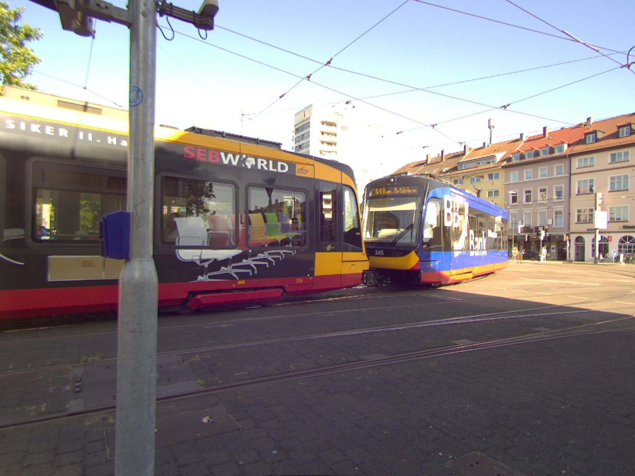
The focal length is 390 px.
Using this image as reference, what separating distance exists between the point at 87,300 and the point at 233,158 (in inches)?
136

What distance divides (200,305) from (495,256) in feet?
51.7

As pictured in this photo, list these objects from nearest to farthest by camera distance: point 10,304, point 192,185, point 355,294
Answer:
point 10,304
point 192,185
point 355,294

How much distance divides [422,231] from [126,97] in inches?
412

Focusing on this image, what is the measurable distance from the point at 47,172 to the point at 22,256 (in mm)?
1223

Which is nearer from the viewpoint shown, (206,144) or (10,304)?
(10,304)

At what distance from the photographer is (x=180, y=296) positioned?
6904 mm

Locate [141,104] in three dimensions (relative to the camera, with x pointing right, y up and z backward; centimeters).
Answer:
(-79, 57, -174)

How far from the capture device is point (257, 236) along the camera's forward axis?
7.88 m

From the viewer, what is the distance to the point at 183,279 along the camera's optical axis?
693 centimetres

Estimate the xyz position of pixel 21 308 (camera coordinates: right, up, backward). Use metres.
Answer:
(-4.24, -0.98, -5.49)

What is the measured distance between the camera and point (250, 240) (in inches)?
302

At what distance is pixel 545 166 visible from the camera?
58.5m

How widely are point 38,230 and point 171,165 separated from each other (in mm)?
2225

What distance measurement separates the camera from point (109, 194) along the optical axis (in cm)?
623

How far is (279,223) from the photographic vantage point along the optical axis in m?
8.23

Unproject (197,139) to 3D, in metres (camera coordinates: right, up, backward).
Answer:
(-2.22, 1.75, -7.18)

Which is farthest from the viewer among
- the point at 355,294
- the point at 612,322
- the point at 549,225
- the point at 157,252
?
the point at 549,225

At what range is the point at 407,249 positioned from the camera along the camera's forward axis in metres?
11.0

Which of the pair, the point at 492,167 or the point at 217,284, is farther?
the point at 492,167

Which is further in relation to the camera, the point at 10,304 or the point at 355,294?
the point at 355,294

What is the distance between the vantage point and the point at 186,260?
6.95 m

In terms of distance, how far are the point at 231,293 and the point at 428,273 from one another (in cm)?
626
